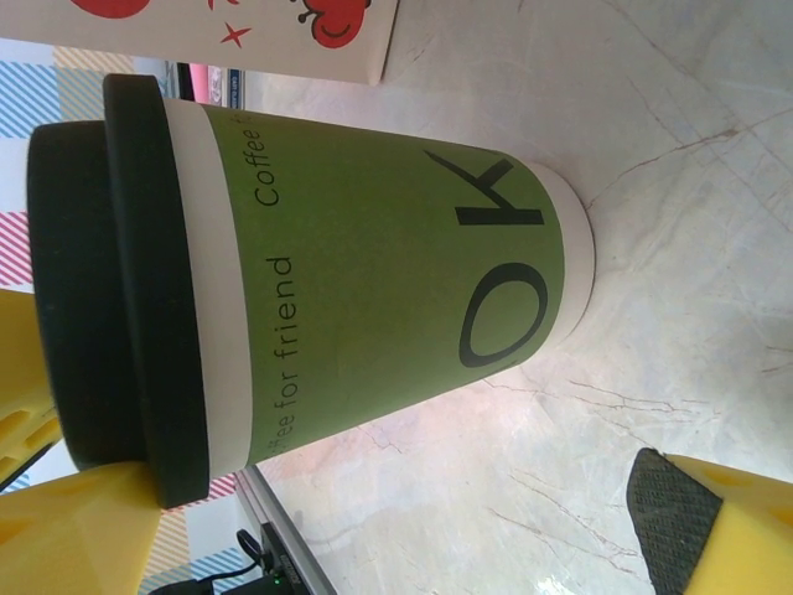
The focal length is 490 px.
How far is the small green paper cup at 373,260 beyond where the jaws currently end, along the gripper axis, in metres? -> 0.016
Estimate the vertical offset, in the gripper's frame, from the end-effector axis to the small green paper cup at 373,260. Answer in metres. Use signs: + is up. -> 0.039
